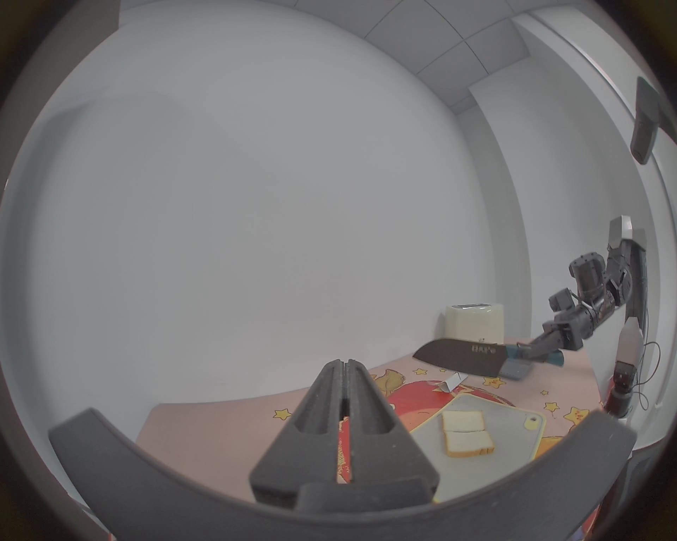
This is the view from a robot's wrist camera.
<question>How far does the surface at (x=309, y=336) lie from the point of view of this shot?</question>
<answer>415 mm</answer>
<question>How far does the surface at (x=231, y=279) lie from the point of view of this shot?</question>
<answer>336 mm</answer>
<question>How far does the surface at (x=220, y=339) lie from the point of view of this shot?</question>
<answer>302 mm</answer>
